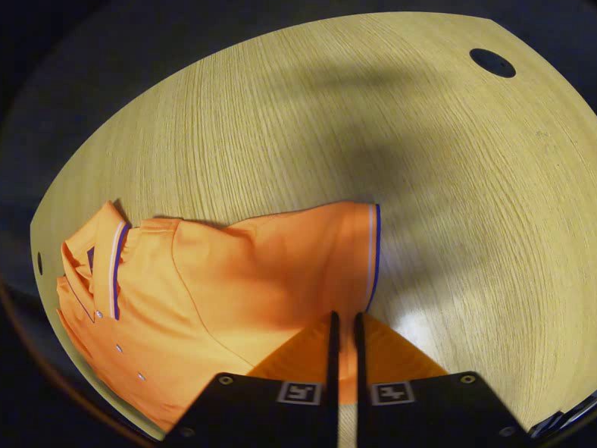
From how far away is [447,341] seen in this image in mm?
116

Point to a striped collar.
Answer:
(103, 258)

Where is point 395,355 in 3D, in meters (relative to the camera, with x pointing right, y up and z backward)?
(0.041, -0.068, -0.088)

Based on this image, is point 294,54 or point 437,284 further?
point 294,54

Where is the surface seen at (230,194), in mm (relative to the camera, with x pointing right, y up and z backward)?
(-49, 23, -168)

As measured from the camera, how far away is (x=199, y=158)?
0.181 meters

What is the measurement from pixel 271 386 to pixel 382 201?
0.415 ft

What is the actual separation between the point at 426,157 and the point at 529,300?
0.140 m

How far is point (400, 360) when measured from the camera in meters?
0.084

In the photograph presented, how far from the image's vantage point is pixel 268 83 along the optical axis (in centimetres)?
18.0

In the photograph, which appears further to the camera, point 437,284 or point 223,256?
point 223,256

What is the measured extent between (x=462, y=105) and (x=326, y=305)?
0.640ft

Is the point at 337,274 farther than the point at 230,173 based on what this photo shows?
No

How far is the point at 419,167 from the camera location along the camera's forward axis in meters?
0.138

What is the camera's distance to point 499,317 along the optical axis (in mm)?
107

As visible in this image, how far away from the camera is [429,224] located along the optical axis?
13.1cm

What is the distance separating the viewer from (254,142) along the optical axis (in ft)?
0.559

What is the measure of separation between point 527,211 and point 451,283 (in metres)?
0.084

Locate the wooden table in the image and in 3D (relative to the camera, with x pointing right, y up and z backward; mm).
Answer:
(463, 189), at (104, 25, -128)

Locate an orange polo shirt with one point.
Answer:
(175, 303)
